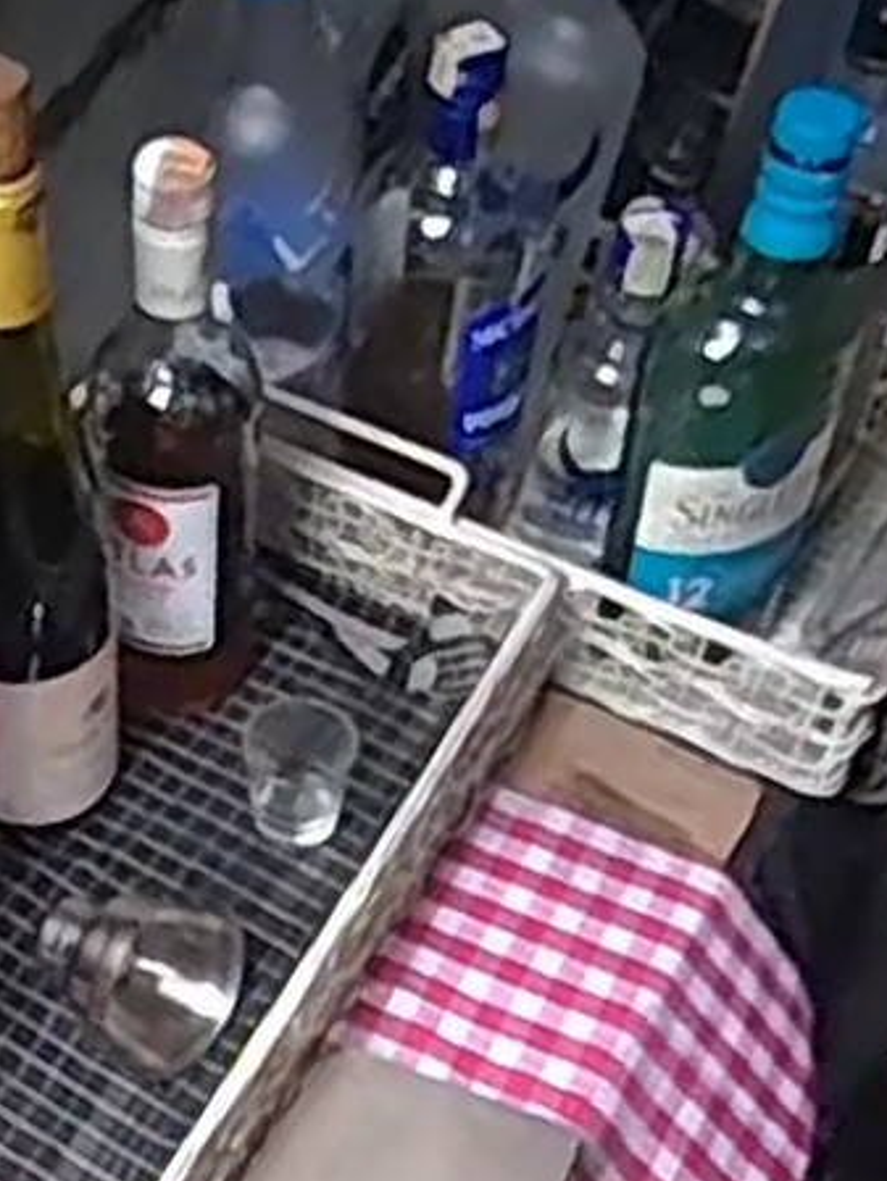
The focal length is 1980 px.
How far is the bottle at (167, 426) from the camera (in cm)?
82.7
